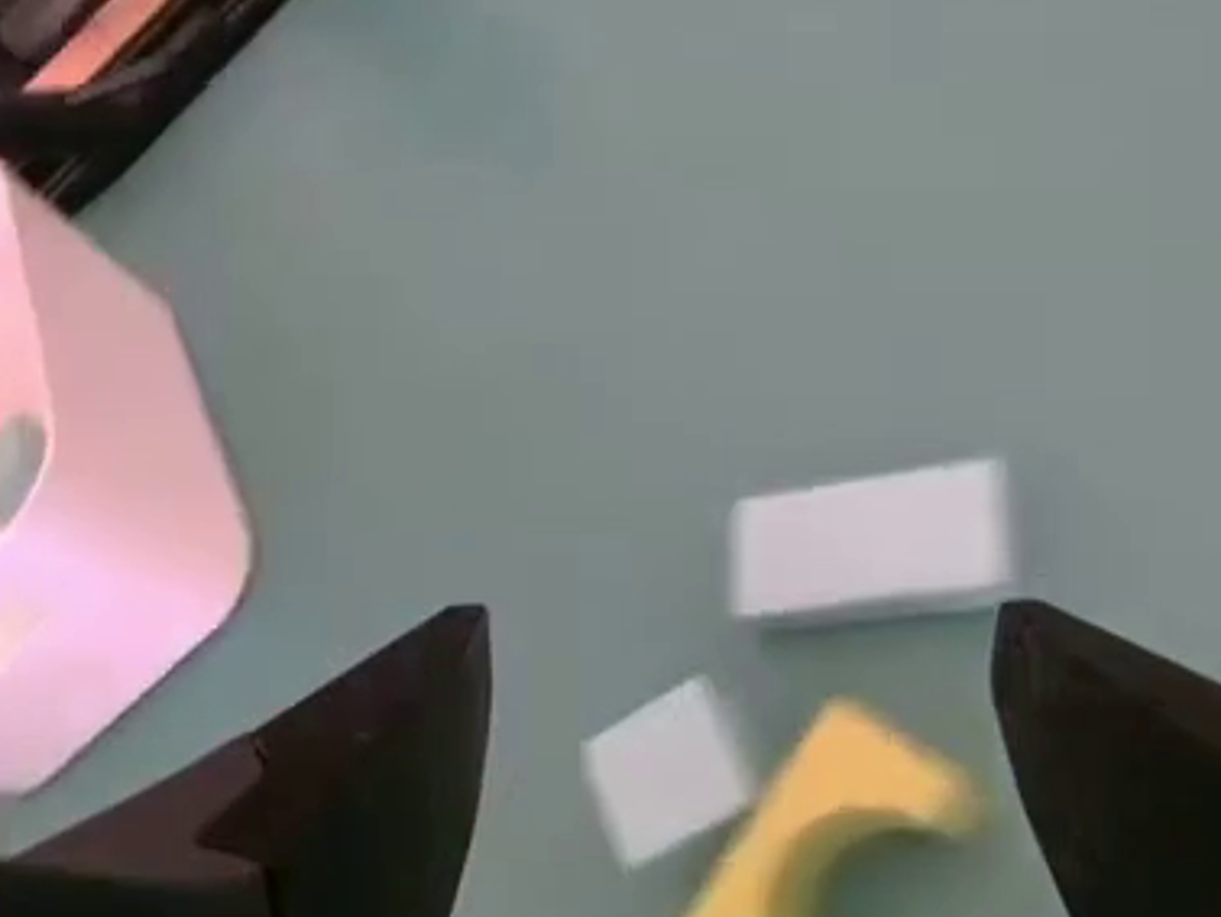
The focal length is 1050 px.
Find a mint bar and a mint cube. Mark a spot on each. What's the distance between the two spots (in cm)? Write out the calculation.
Mint bar: at (869, 539), depth ≈ 22.9 cm
Mint cube: at (665, 769), depth ≈ 21.4 cm
Offset across the image ≈ 6.4 cm
Depth offset = 22.9 - 21.4 = 1.5 cm
Straight-line distance = √(offset across the image² + depth offset²) = √(6.4² + 1.5²) = 6.6 cm
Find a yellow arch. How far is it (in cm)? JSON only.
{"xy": [811, 831], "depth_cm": 19.8}
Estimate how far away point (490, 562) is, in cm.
29.4
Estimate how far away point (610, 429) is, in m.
0.295
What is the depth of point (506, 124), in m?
0.379
